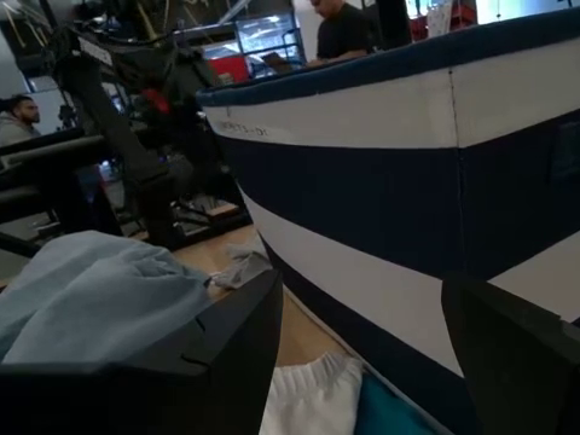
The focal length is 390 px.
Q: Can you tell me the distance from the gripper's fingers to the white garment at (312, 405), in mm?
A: 202 millimetres
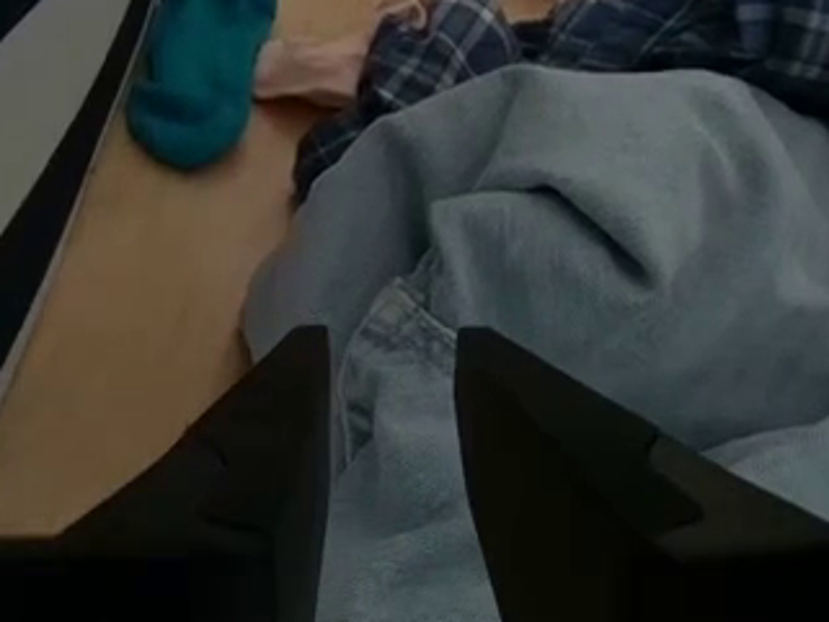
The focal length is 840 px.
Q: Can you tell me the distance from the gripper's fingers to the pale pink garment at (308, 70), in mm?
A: 331 millimetres
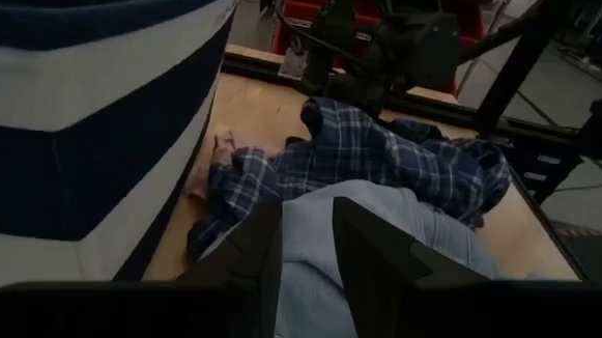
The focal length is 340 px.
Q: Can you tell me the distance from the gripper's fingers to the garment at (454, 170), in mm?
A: 263 millimetres
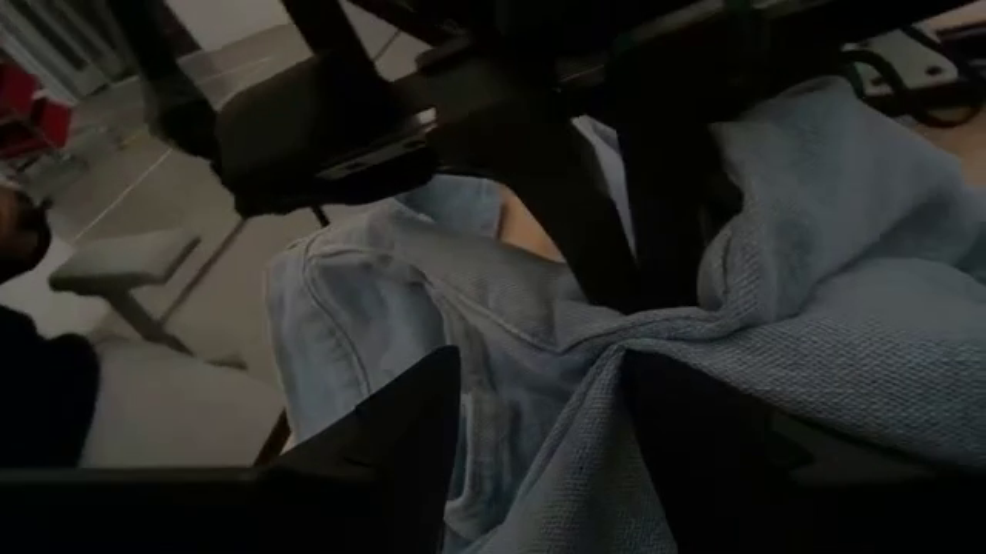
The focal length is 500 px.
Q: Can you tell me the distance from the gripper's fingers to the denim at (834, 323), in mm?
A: 56 millimetres
